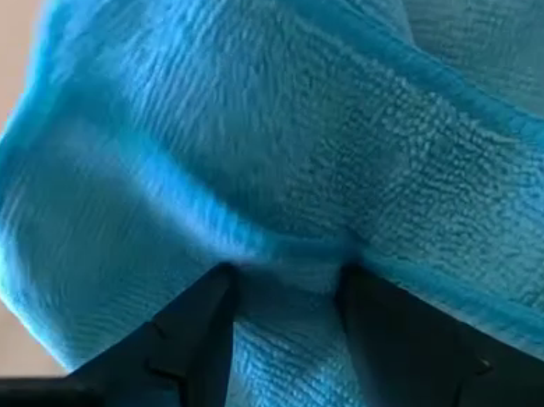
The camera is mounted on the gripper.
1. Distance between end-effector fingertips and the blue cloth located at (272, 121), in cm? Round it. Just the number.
4
